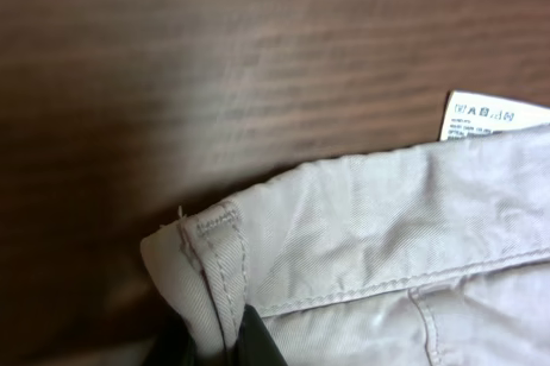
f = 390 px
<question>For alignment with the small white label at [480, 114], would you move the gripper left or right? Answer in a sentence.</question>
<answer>In this image, the small white label at [480, 114] sits on the gripper's right.</answer>
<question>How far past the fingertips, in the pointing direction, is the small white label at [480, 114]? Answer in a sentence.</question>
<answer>To be level with the small white label at [480, 114], the gripper must still advance 4.1 cm.</answer>
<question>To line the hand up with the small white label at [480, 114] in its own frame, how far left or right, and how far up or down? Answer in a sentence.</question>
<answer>Move the gripper 7.9 cm to the right and 4.1 cm up.</answer>
